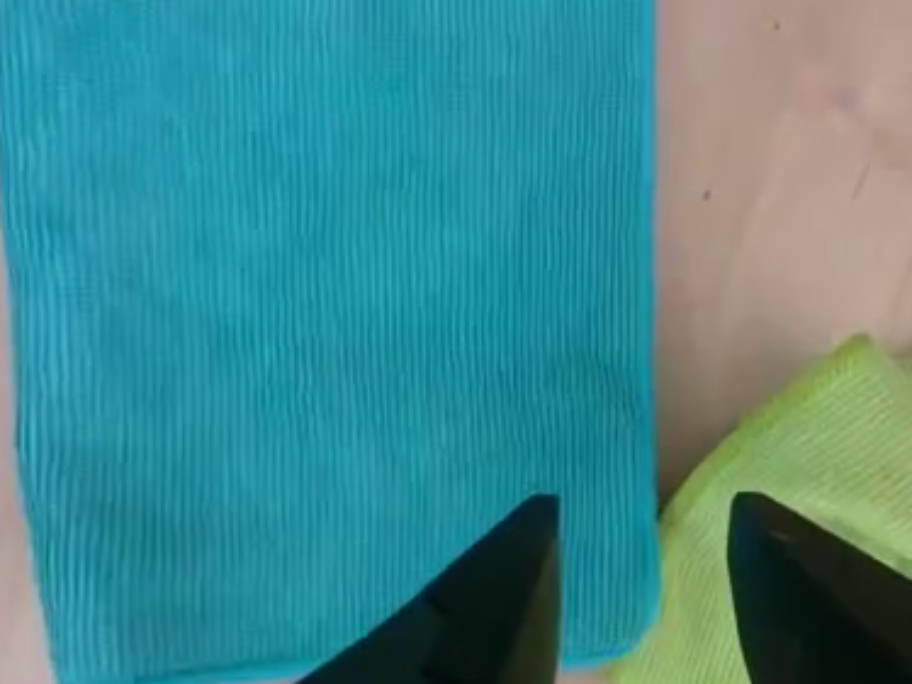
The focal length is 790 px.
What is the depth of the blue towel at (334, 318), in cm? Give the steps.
Real size: about 14.8 cm
Edges: (13, 321), (650, 316)
Size in pixels = sqrt((650 - 13)^2 + (321 - 316)^2) = 637 px
Distance = focal length * real size / size in pixels = 790 * 14.8 / 637 = 18.4 cm
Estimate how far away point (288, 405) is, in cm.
18.6
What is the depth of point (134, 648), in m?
0.183
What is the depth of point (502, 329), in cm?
19.4
